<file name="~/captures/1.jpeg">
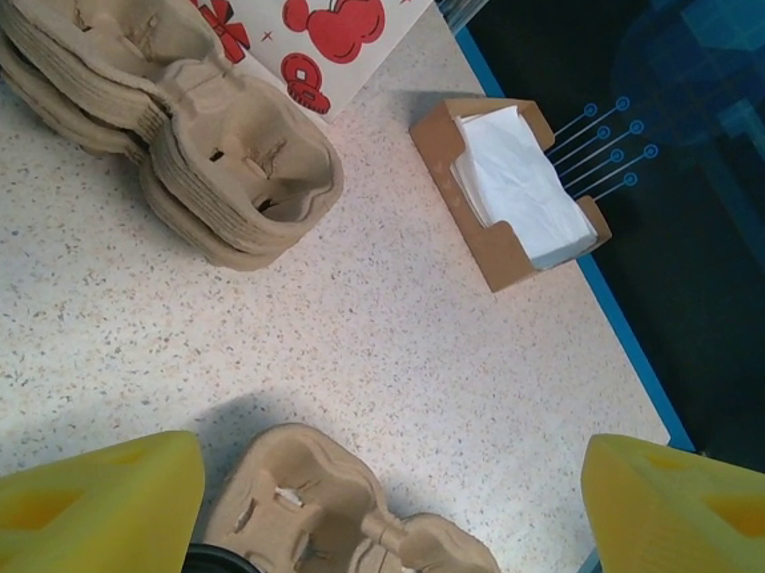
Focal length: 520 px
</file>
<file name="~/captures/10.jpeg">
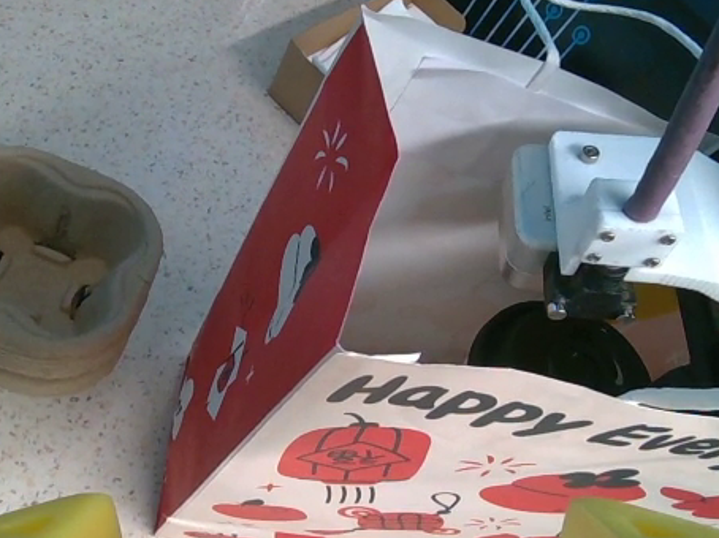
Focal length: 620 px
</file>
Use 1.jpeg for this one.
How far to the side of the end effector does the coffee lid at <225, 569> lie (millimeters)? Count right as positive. -61
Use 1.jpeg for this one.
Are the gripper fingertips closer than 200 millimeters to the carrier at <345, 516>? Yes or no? no
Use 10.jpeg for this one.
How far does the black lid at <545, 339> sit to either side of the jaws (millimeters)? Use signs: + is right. 90
